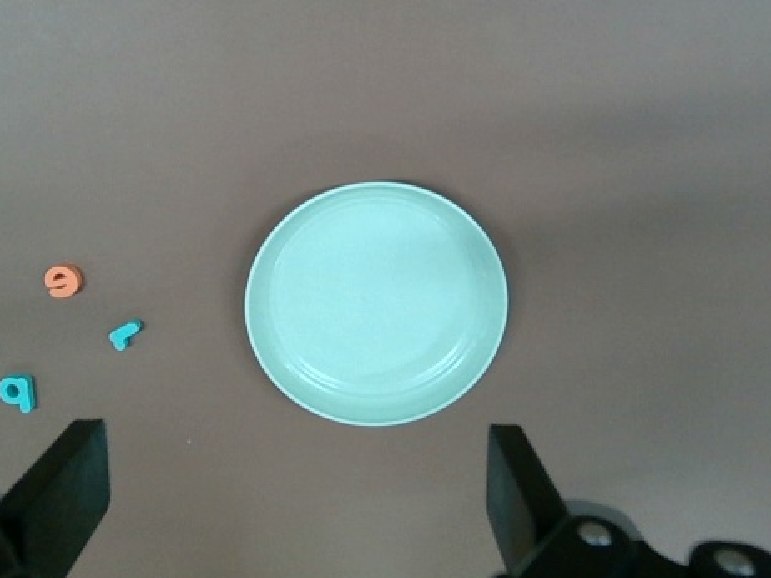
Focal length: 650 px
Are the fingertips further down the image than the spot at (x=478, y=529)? No.
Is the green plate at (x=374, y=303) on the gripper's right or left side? Right, as far as I can tell.
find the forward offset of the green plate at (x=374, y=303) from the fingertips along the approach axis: Around 34.0 cm forward.
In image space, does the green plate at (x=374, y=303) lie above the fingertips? Yes.
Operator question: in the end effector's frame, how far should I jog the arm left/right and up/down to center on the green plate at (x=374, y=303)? Move 3.6 cm right and 5.9 cm down.
